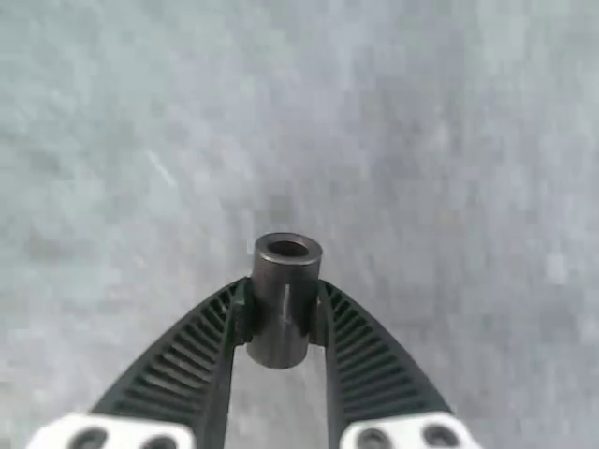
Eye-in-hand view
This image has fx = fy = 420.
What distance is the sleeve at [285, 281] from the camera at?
About 11.0 cm
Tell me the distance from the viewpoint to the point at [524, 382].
About 15.6 cm
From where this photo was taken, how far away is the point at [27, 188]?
About 15.9 cm
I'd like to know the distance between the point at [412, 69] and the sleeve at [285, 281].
About 10.6 cm
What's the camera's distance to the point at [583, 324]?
About 16.0 cm
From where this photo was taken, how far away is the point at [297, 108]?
About 16.4 cm
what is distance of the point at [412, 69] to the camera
About 16.7 cm
